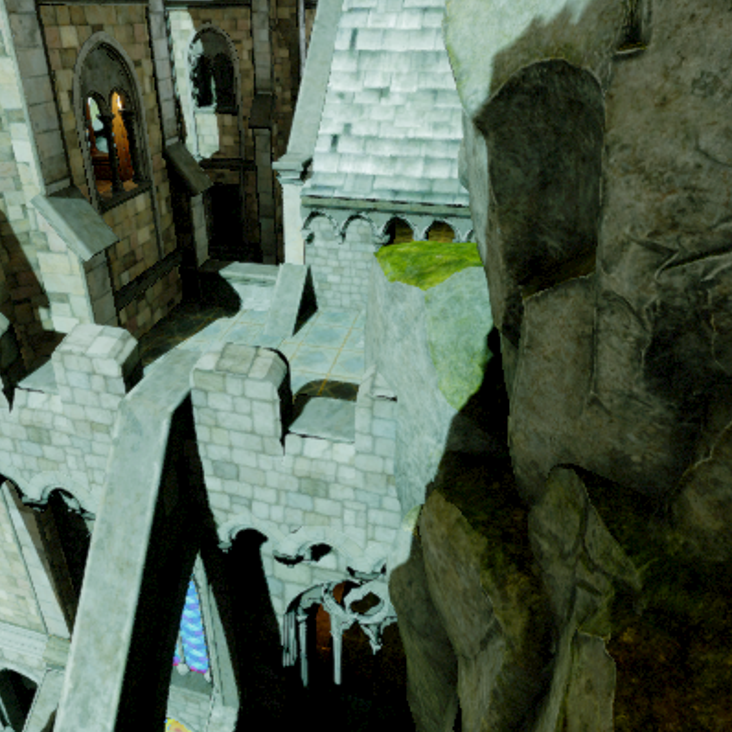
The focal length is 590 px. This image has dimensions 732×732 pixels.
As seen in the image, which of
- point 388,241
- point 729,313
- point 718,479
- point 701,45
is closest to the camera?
point 701,45

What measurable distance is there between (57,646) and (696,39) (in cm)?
1693

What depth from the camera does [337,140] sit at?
13.4 metres

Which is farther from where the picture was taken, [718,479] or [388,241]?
[388,241]

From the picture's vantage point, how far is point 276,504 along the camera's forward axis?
9378 millimetres

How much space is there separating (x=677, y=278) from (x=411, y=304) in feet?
12.0

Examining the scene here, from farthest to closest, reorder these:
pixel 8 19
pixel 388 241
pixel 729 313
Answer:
pixel 388 241, pixel 8 19, pixel 729 313

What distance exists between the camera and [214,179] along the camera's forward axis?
23637 mm

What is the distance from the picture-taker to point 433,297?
681cm

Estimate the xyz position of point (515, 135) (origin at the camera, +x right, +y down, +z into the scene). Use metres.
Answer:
(1.23, -1.92, 4.71)

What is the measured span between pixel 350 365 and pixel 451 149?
535cm

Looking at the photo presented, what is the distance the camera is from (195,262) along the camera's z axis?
47.6 ft

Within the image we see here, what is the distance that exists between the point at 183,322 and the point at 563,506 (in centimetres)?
1109

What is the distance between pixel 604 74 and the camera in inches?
146

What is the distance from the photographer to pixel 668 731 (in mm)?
3716

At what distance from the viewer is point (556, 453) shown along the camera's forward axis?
5312 millimetres

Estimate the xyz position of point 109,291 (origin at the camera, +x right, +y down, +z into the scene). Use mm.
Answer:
(-5067, -1504, 11210)

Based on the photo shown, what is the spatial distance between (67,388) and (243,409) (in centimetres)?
299

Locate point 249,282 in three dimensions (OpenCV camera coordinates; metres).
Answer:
(-2.97, -2.17, 14.52)

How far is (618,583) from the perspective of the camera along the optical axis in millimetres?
4431

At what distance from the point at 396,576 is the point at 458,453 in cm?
179

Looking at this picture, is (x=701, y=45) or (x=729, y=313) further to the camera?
(x=729, y=313)

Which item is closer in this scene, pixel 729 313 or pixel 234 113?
pixel 729 313
